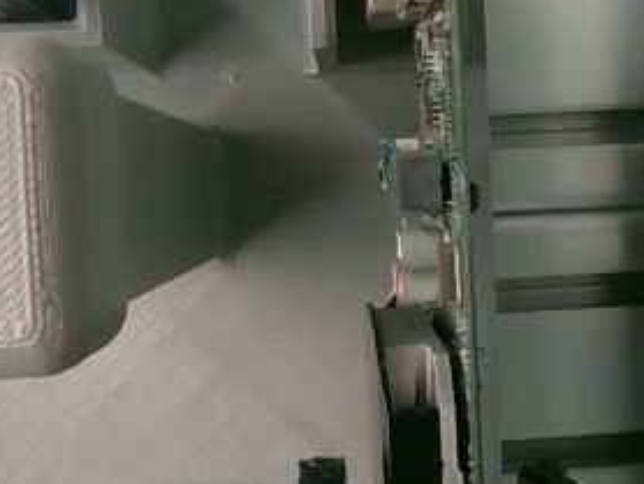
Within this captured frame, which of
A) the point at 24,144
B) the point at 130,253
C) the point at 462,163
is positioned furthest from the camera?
the point at 462,163

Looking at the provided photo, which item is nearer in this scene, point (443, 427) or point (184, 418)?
point (443, 427)

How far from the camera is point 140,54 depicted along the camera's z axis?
7.93 inches

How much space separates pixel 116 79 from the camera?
216 mm

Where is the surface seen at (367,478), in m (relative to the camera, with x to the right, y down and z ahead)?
(0.011, 0.057, 0.221)

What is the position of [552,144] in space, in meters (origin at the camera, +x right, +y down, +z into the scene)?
(0.056, -0.024, 0.217)

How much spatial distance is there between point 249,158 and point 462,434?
0.100m

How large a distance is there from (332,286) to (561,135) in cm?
6.6

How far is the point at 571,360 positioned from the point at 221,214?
9.1 cm

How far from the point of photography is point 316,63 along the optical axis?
20.0cm

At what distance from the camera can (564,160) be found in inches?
8.56

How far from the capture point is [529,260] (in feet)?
0.722

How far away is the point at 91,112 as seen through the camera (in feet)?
0.271

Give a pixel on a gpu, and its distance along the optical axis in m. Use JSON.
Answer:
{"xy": [425, 420], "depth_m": 0.140}

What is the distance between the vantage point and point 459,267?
0.137 metres

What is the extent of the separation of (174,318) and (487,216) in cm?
7.8

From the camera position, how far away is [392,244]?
217mm

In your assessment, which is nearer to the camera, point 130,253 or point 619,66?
point 130,253
